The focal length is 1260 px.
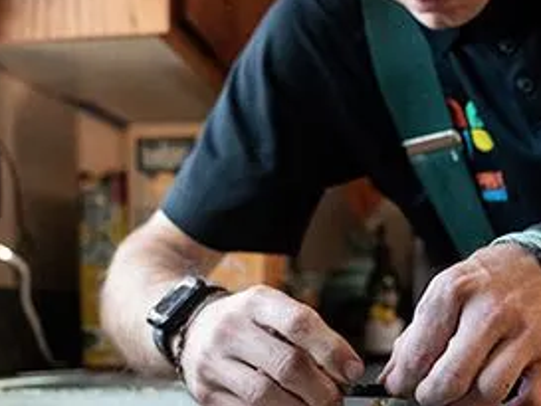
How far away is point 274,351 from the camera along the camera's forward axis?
800 mm

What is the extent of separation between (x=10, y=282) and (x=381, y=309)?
2.19 ft

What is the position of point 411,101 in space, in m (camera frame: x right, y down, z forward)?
(0.12, -0.09, 1.07)

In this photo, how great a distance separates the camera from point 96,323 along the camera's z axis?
1.69 m

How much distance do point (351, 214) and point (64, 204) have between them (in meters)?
0.88

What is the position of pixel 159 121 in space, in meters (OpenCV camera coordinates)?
(-0.18, -0.13, 2.06)

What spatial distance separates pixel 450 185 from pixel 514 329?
39 cm

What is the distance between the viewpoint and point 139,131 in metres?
1.79

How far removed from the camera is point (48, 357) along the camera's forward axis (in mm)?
1659

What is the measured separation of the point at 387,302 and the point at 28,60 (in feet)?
2.56

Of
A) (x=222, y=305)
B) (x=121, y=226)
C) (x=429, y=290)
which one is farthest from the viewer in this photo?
(x=121, y=226)

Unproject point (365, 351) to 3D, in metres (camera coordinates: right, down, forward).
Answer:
(0.15, 0.24, 1.98)

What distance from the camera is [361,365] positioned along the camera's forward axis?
80 centimetres

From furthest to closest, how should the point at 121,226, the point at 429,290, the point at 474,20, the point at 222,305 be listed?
the point at 121,226, the point at 474,20, the point at 222,305, the point at 429,290

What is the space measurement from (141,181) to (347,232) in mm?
862

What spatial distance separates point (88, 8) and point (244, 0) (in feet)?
1.83

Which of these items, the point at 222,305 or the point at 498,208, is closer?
the point at 222,305

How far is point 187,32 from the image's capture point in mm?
1510

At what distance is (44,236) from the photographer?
1765 mm

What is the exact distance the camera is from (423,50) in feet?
3.47

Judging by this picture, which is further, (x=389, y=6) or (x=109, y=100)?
(x=109, y=100)

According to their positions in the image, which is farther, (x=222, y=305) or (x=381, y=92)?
(x=381, y=92)

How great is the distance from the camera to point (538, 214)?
1054mm
